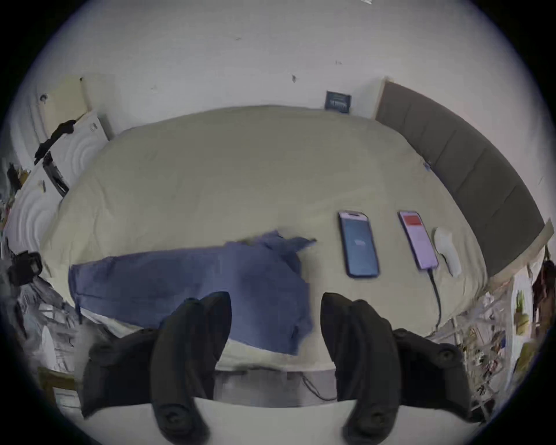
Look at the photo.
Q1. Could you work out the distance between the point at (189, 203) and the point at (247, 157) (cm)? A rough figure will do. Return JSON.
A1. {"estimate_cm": 22}

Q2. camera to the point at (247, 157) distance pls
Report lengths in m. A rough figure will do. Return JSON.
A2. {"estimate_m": 0.47}

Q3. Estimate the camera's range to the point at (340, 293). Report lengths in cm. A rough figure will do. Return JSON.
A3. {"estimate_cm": 26}

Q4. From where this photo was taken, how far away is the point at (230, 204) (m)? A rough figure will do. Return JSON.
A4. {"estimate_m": 0.36}

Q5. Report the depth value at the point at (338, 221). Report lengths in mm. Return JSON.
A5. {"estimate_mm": 346}

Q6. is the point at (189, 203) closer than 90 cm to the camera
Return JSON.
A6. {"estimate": true}

